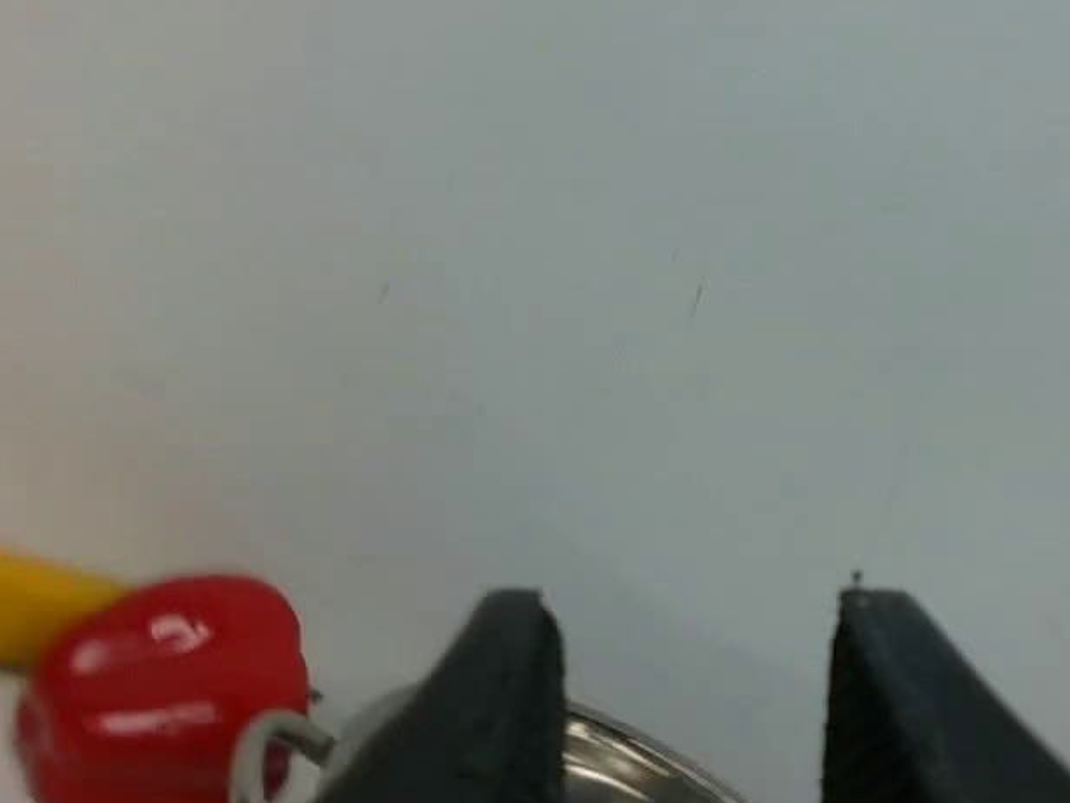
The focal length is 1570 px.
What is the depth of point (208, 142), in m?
0.537
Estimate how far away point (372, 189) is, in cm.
55.2
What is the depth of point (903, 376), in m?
0.616
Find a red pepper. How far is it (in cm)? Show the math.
Position in the image: (159, 676)
Edge pixels: (18, 706), (308, 706)
Size in the image = 308 - 18 = 290 px
True size ≈ 8.6 cm
Depth = focal length × true size / size in the image = 1570 × 8.6 / 290 = 46.6 cm
